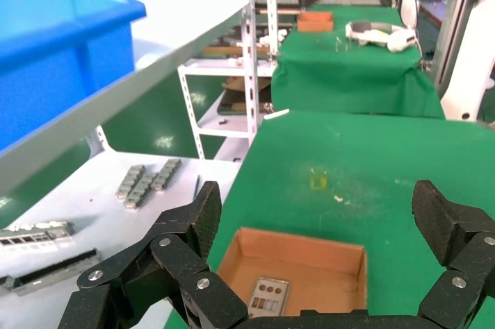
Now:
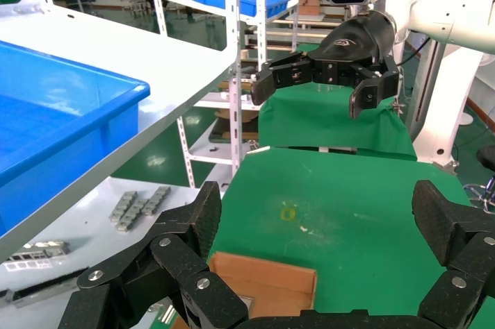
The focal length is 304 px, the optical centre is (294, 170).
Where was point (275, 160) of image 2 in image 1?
[297, 124]
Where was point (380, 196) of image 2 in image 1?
[422, 160]
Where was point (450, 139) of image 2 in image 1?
[477, 102]
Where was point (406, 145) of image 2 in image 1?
[435, 107]
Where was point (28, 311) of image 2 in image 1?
[31, 299]
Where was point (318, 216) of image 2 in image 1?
[354, 184]
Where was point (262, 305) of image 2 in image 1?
[299, 289]
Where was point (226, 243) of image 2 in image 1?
[251, 218]
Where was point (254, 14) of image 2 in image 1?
out of view
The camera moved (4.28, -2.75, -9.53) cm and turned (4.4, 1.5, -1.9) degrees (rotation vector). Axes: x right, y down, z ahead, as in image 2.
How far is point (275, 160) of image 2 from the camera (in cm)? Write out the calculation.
Same point in image 1: (297, 124)
Lens distortion: small
Corrected for the turn = (297, 124) rotated by (-4.4, -1.5, 1.9) degrees = (290, 148)
Disparity in x = 290 - 275 = 15 px
Pixels from centre = 290 - 294 = -4 px
Depth = (focal length * move right - pixels from centre * move ahead) / disparity = (304 * 4.28 - (-4) * (-9.53)) / 15 = (1301.12 - 38.12) / 15 = 1263 / 15 = 84.2 cm
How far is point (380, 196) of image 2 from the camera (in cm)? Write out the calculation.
Same point in image 1: (422, 160)
Lens distortion: small
Corrected for the turn = (422, 160) rotated by (-4.4, -1.5, 1.9) degrees = (413, 187)
Disparity in x = 413 - 380 = 33 px
Pixels from centre = 413 - 294 = 119 px
Depth = (focal length * move right - pixels from centre * move ahead) / disparity = (304 * 4.28 - 119 * (-9.53)) / 33 = (1301.12 - (-1134.07)) / 33 = 2435.19 / 33 = 73.8 cm
